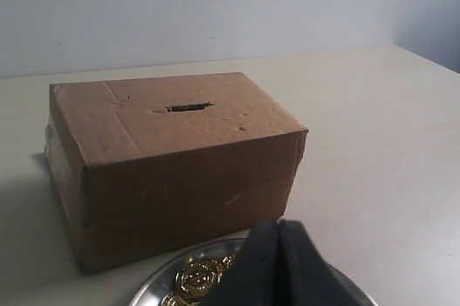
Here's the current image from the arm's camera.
Judging by the image, how wide do you think the box at (169, 163) is in millimeters? Answer in JSON.

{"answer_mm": 221}

How far back from the lens is the box at (169, 163) in millimeters? Answer in JSON.

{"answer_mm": 324}

